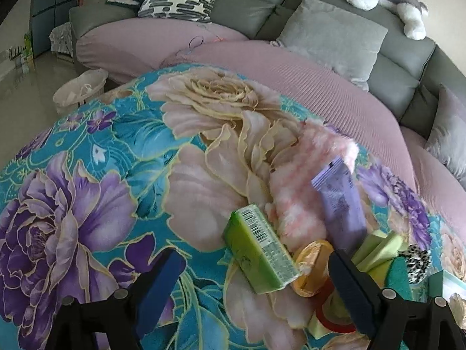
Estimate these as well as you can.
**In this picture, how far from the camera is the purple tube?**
176 mm.

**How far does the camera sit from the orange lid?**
160 mm.

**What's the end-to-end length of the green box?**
64 mm.

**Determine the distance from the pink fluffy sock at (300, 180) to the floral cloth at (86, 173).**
228 mm.

